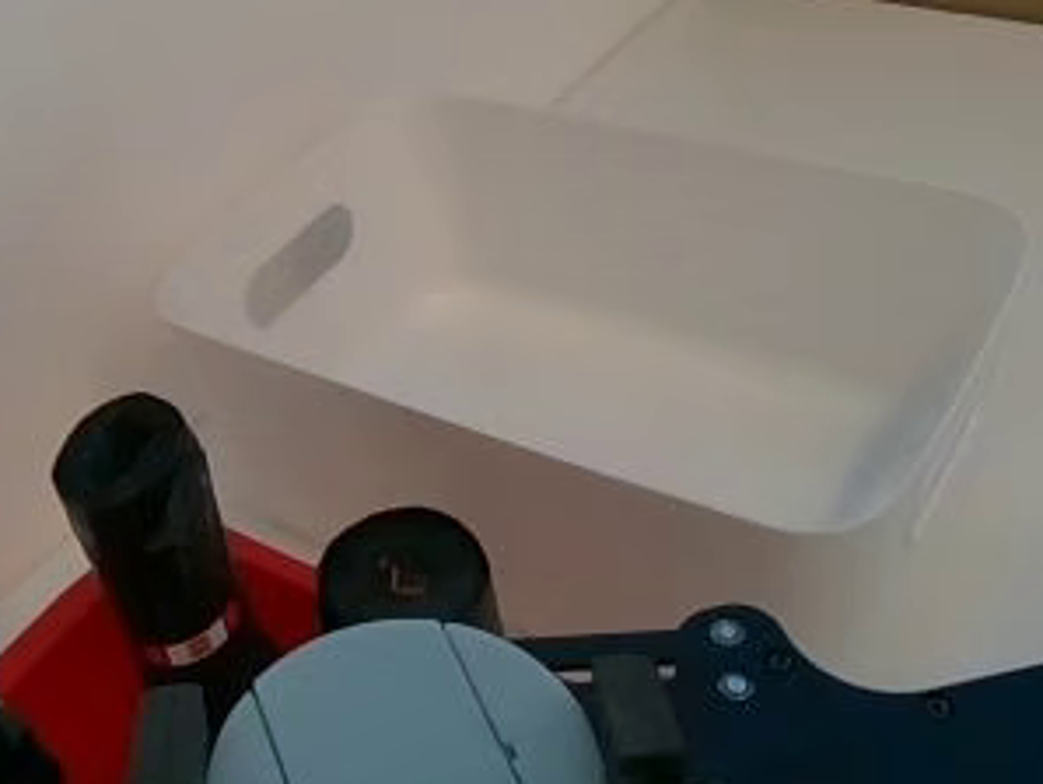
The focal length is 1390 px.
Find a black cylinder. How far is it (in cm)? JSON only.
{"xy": [404, 565], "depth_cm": 35.9}
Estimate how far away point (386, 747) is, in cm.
17.4
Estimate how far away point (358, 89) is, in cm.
70.7
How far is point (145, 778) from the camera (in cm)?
16.8
